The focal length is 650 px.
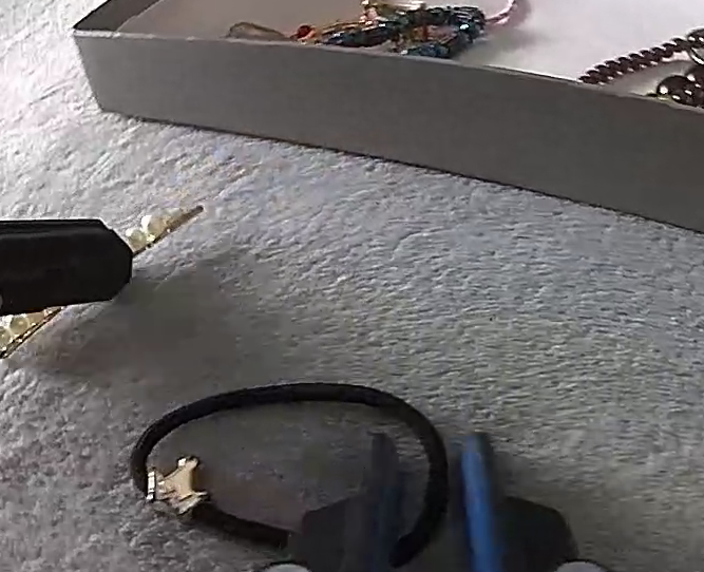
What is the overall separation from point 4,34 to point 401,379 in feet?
1.09

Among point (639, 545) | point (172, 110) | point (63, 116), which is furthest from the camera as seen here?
point (63, 116)

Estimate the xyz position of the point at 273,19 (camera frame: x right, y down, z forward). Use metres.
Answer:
(-0.036, -0.116, 0.266)

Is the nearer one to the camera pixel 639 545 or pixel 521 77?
pixel 639 545

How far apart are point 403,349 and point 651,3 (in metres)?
0.21

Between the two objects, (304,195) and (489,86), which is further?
(304,195)

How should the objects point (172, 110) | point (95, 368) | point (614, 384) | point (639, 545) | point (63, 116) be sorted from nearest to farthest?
point (639, 545), point (614, 384), point (95, 368), point (172, 110), point (63, 116)

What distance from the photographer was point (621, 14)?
0.778 feet

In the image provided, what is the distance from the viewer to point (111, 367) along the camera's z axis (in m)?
0.15

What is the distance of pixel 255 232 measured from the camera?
17.2 cm

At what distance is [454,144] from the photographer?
0.17 metres

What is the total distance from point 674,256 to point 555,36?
0.397 feet

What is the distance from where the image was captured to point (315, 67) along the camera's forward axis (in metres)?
0.17

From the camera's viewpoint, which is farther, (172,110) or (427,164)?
(172,110)

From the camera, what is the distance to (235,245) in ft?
0.56

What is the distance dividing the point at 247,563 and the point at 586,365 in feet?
0.26

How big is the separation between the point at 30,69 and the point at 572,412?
11.52 inches

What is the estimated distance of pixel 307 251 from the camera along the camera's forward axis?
164mm

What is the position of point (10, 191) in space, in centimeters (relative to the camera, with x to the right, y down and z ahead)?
(-12.3, -3.4, 20.9)

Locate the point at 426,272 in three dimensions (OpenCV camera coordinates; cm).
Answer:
(1.8, -0.3, 15.4)

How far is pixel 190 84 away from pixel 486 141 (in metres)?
0.10

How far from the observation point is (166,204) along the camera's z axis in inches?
7.38

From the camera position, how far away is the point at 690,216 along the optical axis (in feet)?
0.48
